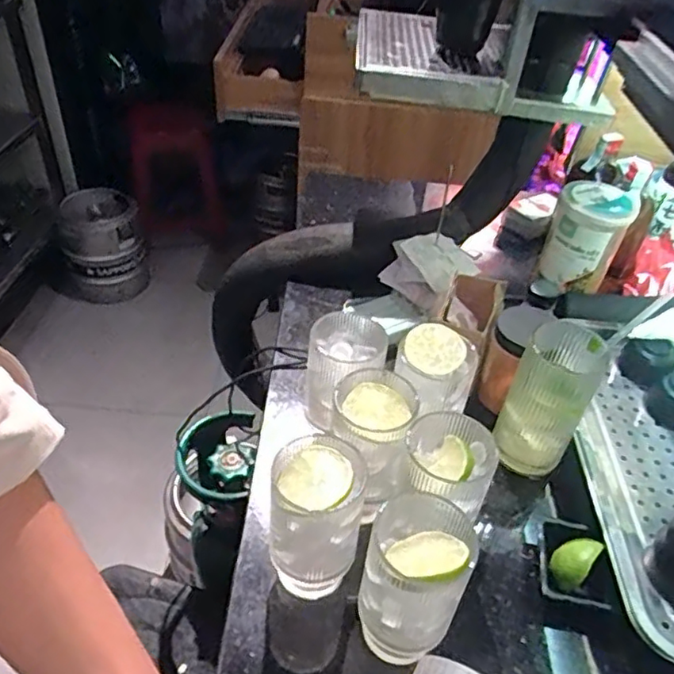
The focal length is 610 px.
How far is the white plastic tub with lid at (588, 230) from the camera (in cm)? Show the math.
Edges: (605, 183), (571, 290)
Actual span ≈ 14.2 cm
Span in pixels = √((605 − 571)² + (290 − 183)²) = 112 px
Distance from the camera = focal length × actual span / span in pixels = 610 × 14.2 / 112 = 77.3 cm
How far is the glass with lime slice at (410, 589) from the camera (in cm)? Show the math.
Edges: (436, 495), (390, 664)
Actual span ≈ 12.5 cm
Span in pixels = √((436 − 390)² + (664 − 495)²) = 175 px
Distance from the camera = focal length × actual span / span in pixels = 610 × 12.5 / 175 = 43.6 cm
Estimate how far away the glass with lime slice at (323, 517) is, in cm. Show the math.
Edges: (318, 434), (313, 601)
Actual span ≈ 12.8 cm
Span in pixels = √((318 − 313)² + (601 − 434)²) = 167 px
Distance from the camera = focal length × actual span / span in pixels = 610 × 12.8 / 167 = 46.8 cm
